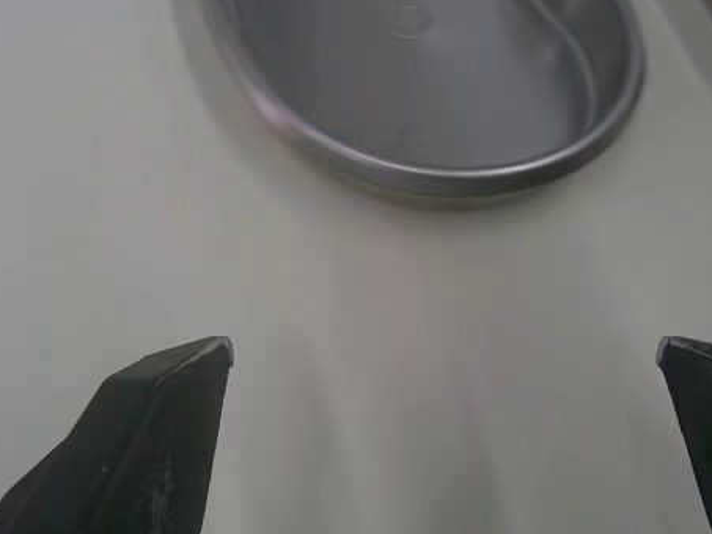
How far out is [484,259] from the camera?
0.166 metres

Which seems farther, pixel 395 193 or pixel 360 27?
pixel 360 27

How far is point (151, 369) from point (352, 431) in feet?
0.254

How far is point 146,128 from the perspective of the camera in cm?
17.5

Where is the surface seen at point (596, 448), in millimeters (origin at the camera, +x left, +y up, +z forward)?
(-59, -45, 147)

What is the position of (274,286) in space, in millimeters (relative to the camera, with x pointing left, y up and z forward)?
(20, -5, 160)

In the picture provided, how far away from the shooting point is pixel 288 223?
0.166 m

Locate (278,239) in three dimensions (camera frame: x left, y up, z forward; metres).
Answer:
(0.020, 0.007, 0.164)

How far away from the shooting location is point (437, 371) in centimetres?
15.4

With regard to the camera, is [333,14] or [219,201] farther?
[333,14]

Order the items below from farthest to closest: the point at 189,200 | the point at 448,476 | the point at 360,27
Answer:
1. the point at 360,27
2. the point at 189,200
3. the point at 448,476

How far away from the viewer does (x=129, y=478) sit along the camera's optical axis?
64 millimetres

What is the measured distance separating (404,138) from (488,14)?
0.056 meters

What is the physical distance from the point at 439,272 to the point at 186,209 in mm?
68

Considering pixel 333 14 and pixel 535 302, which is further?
pixel 333 14

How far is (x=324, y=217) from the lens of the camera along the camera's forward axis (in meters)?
0.167

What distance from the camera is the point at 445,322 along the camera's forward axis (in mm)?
159

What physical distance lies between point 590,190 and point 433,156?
4.6cm

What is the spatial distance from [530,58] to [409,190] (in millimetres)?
71

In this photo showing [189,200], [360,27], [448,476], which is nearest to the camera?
[448,476]

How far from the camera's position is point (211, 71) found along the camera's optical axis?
186mm

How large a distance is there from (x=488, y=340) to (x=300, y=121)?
2.98 inches

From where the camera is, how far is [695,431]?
8.7cm
